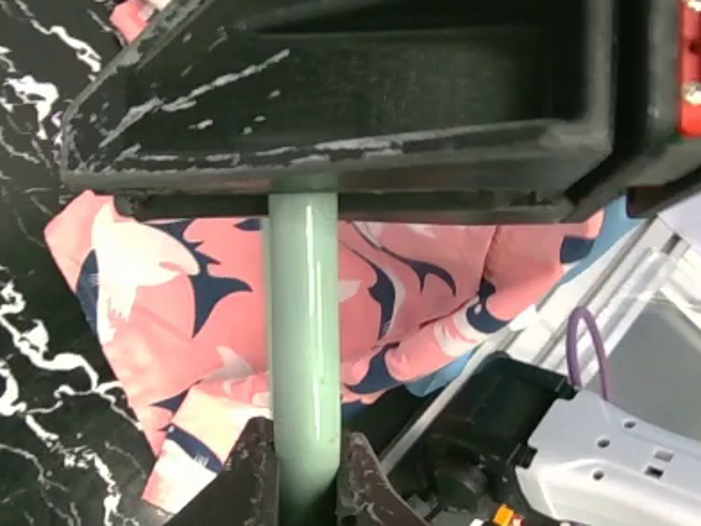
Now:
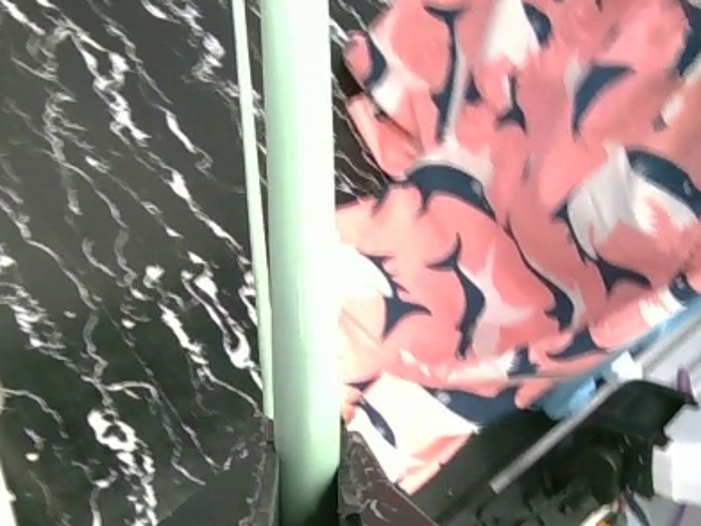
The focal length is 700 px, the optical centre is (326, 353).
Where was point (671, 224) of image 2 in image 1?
hidden
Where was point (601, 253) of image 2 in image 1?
[389, 244]
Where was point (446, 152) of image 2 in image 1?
hidden
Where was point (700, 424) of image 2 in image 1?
[573, 425]
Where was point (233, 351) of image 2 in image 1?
out of view
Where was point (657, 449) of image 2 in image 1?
[520, 470]
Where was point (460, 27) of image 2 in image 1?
out of view
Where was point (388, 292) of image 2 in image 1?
[194, 268]
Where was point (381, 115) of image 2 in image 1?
[155, 14]
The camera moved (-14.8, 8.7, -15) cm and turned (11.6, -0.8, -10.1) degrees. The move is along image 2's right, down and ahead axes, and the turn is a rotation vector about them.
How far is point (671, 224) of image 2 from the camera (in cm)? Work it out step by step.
In image 1: hidden, so can't triangulate
Depth by eye ≈ 40.3 cm
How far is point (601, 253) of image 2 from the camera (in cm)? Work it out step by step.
In image 1: (389, 244)
Lens distortion: small
Without the rotation = (389, 244) rotated by (-11.6, 0.8, 10.1) degrees = (404, 399)
Parallax in x = 404 - 601 = -197 px
Pixels from centre = 404 - 326 = 78 px
Depth = (focal length · move right - pixels from centre · move ahead) / parallax = (700 · (-14.8) - 78 · (-15)) / (-197) = (-10360 - (-1170)) / (-197) = -9190 / (-197) = 46.6 cm
